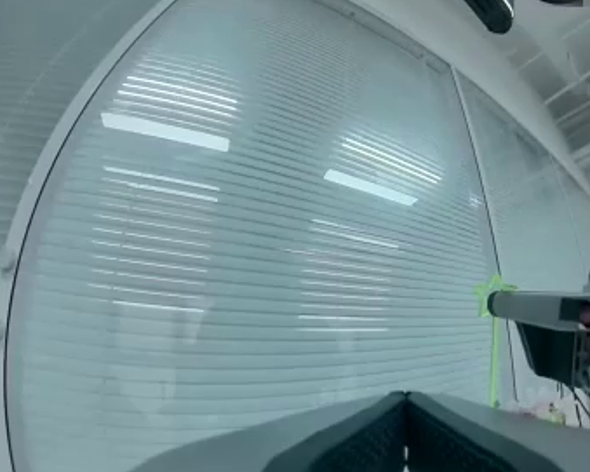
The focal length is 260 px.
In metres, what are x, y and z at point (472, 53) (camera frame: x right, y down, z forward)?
(1.049, -1.288, 1.303)

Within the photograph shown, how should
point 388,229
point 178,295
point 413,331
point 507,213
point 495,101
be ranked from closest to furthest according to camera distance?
point 178,295
point 413,331
point 388,229
point 507,213
point 495,101

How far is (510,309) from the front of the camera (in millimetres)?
156

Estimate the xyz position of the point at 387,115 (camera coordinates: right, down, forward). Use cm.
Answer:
(25.9, -37.8, 74.5)

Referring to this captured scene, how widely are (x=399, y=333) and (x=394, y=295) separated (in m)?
0.09

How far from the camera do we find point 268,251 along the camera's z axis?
0.51 metres

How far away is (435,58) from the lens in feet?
3.36

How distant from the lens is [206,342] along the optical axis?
0.43 meters

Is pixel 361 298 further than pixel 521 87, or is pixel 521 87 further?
pixel 521 87

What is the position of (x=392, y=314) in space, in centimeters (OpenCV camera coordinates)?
(20.1, 17.0, 52.0)

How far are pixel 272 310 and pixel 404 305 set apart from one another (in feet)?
0.94

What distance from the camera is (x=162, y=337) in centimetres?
41.7

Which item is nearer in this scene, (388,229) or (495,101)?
(388,229)

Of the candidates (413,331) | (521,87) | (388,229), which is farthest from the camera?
(521,87)

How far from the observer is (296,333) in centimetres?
46.7

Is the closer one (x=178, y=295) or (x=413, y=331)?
(x=178, y=295)

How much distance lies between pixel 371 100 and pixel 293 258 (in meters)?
0.56

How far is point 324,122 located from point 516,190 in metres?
0.90

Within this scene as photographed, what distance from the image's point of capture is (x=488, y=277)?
0.63m

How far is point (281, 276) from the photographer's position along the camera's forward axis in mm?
498

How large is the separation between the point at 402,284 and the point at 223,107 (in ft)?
1.86

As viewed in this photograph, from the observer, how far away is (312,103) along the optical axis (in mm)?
671

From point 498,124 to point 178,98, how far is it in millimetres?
1381
